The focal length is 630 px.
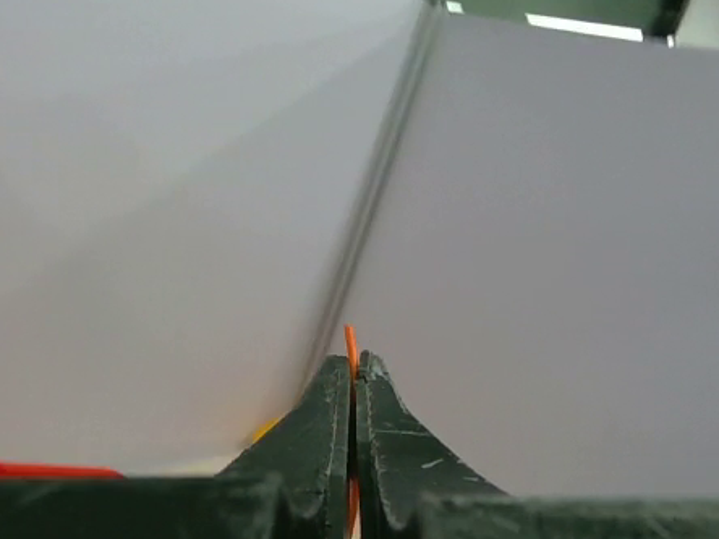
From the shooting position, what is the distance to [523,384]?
1.064m

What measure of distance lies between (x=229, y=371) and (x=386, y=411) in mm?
1099

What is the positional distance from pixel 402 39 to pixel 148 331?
698 millimetres

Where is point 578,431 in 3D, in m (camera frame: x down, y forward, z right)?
(0.258, 1.002, 0.350)

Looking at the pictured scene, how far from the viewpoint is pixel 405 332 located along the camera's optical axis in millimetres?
1216

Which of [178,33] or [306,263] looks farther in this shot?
[306,263]

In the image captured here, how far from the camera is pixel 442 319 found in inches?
46.00

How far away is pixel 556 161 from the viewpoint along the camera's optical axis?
1056 millimetres

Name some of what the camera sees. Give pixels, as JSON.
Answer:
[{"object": "single orange strand", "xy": [348, 337]}]

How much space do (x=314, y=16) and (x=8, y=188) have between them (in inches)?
21.05

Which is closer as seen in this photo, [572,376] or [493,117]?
[572,376]

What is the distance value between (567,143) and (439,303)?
1.167ft

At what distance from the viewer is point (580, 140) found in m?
1.033

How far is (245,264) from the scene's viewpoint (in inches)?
43.26

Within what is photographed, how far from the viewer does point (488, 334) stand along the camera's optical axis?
43.71 inches

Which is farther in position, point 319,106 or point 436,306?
point 436,306

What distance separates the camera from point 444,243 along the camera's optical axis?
1.175m

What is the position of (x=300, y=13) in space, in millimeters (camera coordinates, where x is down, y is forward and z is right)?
(-400, 997, -93)
